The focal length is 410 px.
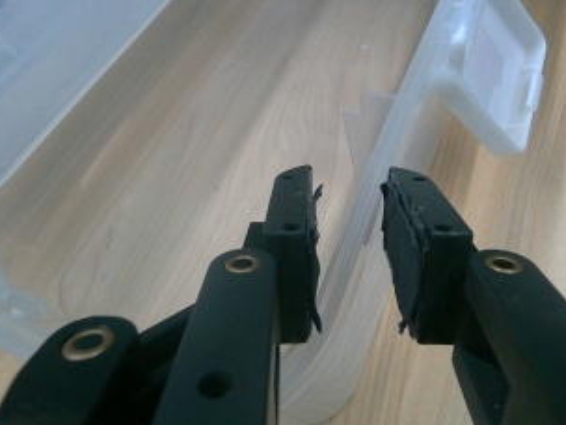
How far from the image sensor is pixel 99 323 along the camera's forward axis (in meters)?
0.07

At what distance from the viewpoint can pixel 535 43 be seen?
0.545ft

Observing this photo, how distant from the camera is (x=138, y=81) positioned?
12.81 inches

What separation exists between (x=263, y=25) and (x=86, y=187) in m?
0.18

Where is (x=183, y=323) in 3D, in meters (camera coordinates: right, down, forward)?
(-0.018, 0.020, 0.074)

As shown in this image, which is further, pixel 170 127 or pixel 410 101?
pixel 170 127

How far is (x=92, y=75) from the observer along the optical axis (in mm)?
340

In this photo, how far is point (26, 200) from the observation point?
28.6 cm

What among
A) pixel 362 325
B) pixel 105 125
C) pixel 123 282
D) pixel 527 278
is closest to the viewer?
pixel 527 278

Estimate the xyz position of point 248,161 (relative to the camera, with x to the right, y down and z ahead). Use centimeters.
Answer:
(-2.0, -3.2, 25.2)

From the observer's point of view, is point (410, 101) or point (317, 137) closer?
point (410, 101)

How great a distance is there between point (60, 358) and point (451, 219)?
0.07 m

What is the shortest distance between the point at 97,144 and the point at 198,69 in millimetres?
91

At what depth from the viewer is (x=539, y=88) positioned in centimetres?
15.8

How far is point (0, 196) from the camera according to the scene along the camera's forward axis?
29.4 centimetres

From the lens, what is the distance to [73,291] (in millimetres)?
236

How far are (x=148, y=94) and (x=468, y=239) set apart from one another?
0.952 feet

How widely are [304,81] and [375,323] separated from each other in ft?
0.57

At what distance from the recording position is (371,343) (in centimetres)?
17.6

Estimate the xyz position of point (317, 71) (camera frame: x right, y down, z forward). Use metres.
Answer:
(0.024, -0.098, 0.280)

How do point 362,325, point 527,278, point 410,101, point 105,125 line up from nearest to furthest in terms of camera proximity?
point 527,278 < point 410,101 < point 362,325 < point 105,125

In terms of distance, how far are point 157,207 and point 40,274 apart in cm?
7.6

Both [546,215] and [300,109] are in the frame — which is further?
[300,109]
